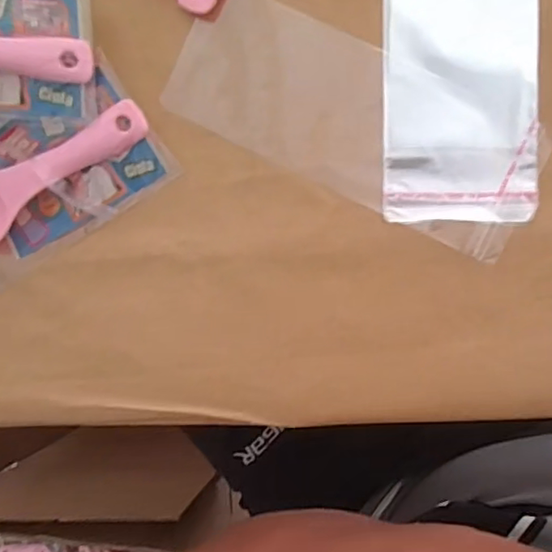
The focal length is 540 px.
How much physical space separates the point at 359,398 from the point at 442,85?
0.15 m

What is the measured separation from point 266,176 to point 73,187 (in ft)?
0.33

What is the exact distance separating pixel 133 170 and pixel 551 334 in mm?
217

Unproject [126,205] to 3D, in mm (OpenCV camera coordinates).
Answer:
(-73, -36, 282)

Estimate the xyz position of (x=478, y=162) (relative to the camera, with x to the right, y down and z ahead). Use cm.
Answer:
(9.5, -5.3, 23.8)

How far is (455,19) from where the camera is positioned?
0.23m

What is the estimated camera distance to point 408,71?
241 millimetres

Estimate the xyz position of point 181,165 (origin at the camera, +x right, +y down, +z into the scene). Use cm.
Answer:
(-4.5, -5.6, 27.5)

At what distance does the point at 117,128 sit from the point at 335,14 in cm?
11.9

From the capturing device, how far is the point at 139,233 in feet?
0.93

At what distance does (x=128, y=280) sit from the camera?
28.5 centimetres

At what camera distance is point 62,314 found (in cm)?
29.2

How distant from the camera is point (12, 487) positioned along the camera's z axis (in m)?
0.86

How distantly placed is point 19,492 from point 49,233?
2.258 feet

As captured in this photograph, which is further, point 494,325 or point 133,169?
point 133,169

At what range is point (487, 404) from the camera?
24.9cm

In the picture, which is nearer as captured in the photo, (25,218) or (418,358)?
(418,358)

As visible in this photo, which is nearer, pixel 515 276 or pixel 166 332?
pixel 515 276

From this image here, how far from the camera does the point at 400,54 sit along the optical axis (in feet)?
0.79

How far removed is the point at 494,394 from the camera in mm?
247

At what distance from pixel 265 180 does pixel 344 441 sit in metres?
0.25
